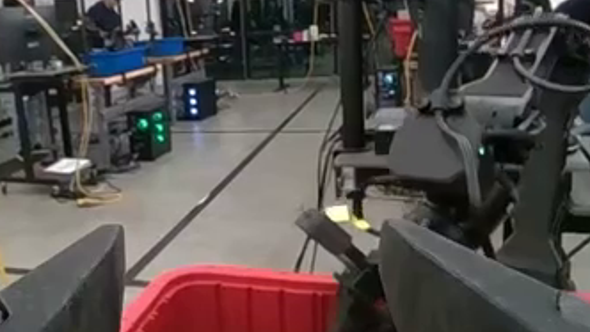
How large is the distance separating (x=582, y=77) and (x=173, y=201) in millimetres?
3326

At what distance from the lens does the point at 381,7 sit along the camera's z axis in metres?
1.296

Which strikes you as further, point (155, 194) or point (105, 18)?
point (105, 18)

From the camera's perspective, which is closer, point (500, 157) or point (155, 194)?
point (500, 157)

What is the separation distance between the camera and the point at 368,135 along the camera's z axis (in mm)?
1285

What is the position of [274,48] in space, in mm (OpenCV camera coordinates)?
(-225, -1188, 5833)

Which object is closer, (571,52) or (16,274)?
(571,52)

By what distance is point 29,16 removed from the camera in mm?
3821

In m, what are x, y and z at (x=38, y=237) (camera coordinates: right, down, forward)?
(-1.521, 0.427, 3.233)

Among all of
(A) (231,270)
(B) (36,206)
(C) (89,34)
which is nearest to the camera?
(A) (231,270)

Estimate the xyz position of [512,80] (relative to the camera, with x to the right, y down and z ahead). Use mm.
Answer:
(191, -77, 553)

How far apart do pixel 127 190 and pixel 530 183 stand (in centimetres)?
360.3

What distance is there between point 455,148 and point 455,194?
0.033 meters

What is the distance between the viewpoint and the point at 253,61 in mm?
5831

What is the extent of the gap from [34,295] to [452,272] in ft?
0.186

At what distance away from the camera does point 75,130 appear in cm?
441.1

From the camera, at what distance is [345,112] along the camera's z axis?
1.272 meters

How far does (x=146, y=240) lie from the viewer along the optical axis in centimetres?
319.9

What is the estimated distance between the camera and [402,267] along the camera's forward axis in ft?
0.333

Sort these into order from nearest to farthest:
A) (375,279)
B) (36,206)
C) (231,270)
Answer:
(375,279)
(231,270)
(36,206)

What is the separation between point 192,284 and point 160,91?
17.030ft

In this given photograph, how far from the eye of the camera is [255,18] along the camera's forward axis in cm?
573.5

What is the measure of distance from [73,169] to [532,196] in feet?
12.471
